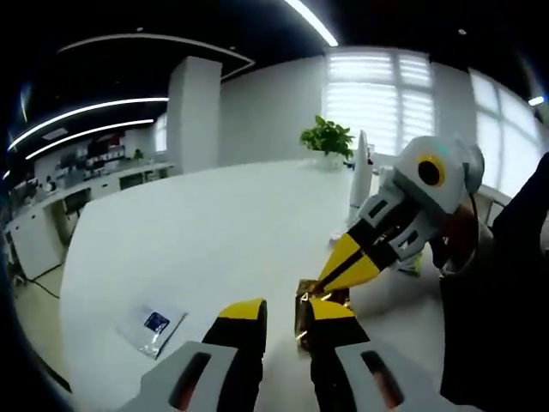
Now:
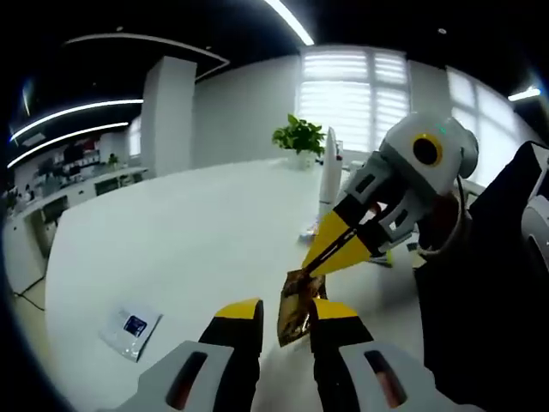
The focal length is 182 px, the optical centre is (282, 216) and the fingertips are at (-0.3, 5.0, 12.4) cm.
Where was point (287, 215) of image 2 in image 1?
[317, 218]
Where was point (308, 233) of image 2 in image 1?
[338, 237]
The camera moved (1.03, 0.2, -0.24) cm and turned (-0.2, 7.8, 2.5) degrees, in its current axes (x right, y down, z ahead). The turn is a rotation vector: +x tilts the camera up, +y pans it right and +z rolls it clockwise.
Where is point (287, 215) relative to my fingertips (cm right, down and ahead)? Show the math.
Match in image 1: (317, 218)
Lens distortion: small
Without the rotation = (317, 218) rotated by (0.2, -7.8, -2.5) degrees = (292, 216)
Shift in x = 292 − 287 = 5 px, too small to triangulate
Depth ≈ 38.7 cm
Right of the camera ≈ 1.1 cm
Down from the camera ≈ -0.4 cm
From the fingertips = (right, down, depth) − fingertips = (1.1, -0.4, 38.7) − (-0.3, 5.0, 12.4) = (1.4, -5.4, 26.3) cm
Between the fingers? no
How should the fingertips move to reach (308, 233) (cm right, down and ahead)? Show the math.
Match in image 1: (338, 237)
Lens distortion: small
Without the rotation = (338, 237) rotated by (0.2, -7.8, -2.5) degrees = (313, 234)
Shift in x = 313 − 308 = 5 px, too small to triangulate
Depth ≈ 29.5 cm
Right of the camera = (x − centre x) × depth / focal length = (308 − 282) × 29.5 / 182 = 4.2 cm
Down from the camera = (y − centre y) × depth / focal length = (233 − 216) × 29.5 / 182 = 2.8 cm
From the fingertips = (right, down, depth) − fingertips = (4.2, 2.8, 29.5) − (-0.3, 5.0, 12.4) = (4.5, -2.2, 17.1) cm
Between the fingers? no
